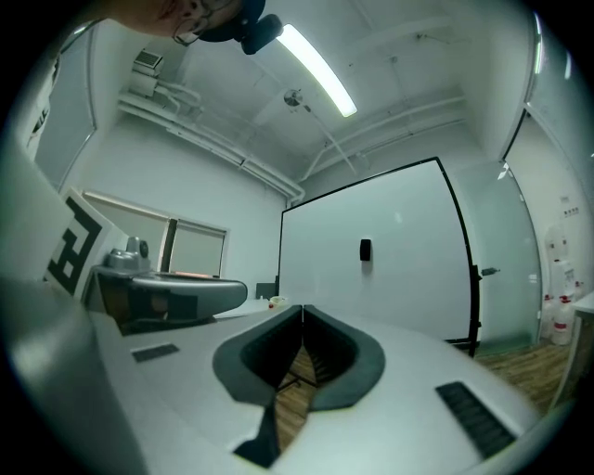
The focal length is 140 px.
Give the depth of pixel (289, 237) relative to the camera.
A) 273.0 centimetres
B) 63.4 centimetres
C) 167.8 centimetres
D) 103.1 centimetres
D
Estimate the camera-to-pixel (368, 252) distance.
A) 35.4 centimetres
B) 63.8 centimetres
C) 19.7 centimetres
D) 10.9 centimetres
B
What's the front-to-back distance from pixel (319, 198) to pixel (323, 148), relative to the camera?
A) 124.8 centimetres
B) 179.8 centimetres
A
